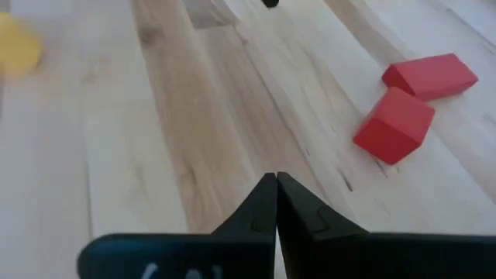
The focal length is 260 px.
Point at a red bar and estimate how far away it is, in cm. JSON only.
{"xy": [430, 76], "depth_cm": 18.0}
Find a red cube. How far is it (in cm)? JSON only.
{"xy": [395, 124], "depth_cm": 13.9}
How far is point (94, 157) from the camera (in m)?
0.146
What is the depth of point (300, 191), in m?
0.086
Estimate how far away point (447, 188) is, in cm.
15.4
